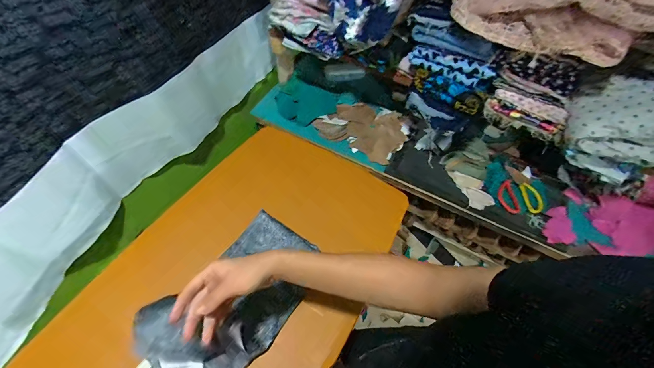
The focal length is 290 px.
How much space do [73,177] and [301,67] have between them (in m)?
0.861

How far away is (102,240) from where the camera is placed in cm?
78.4

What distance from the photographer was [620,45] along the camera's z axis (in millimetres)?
501

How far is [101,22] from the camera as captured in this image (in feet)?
1.892

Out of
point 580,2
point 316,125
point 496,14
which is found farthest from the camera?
point 316,125

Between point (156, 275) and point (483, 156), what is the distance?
3.225 feet

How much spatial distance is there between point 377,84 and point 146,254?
0.937 m

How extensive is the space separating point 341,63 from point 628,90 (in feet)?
2.710

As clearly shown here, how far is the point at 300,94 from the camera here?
3.509 feet

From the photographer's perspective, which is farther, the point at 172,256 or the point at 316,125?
the point at 316,125

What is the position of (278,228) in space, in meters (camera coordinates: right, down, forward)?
(-0.099, 0.091, 0.604)

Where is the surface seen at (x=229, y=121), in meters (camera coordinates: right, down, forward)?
(-0.368, -0.238, 1.113)

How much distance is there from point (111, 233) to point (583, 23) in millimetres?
1150

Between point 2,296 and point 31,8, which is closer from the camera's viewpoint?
point 31,8

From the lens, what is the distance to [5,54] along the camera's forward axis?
478mm

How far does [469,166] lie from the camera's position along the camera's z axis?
92.4 centimetres

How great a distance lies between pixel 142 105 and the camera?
73.9 cm

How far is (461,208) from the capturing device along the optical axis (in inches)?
34.71

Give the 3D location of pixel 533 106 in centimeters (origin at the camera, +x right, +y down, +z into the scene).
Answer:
(47.9, -17.9, 68.0)

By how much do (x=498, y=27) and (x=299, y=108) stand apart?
2.177 feet

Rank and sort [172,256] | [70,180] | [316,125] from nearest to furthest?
1. [70,180]
2. [172,256]
3. [316,125]

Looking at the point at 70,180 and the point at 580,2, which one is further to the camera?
the point at 70,180

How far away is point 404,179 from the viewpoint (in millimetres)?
929
